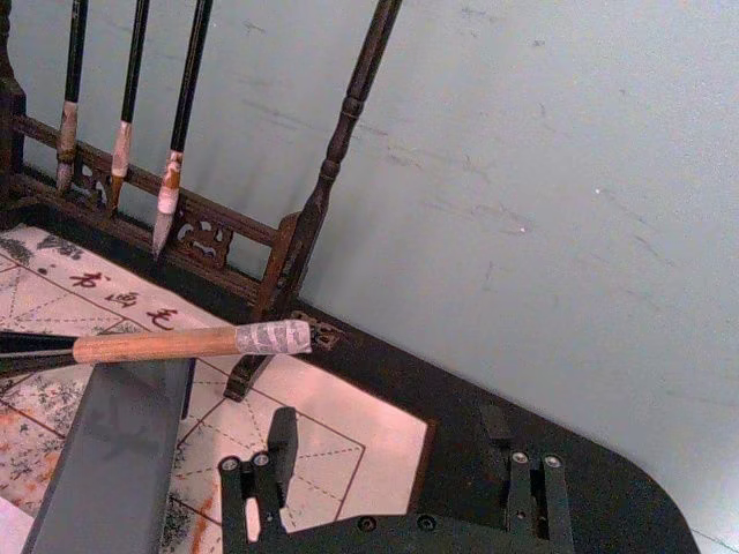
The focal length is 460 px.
[INFO] distant one of the spot at column 260, row 427, the spot at column 565, row 528: spot at column 260, row 427
[INFO] the spot at column 214, row 60 distance from viewpoint (m): 0.40
[INFO] the spot at column 137, row 174 depth estimate (m): 0.32
[INFO] the spot at column 325, row 390 depth estimate (m): 0.35
[INFO] distance camera to the spot at column 293, row 379 (m): 0.35
[INFO] true distance the spot at column 98, row 181 to the spot at column 293, row 379 (m): 0.21
[INFO] the spot at column 98, row 181 distance from lens (m): 0.34
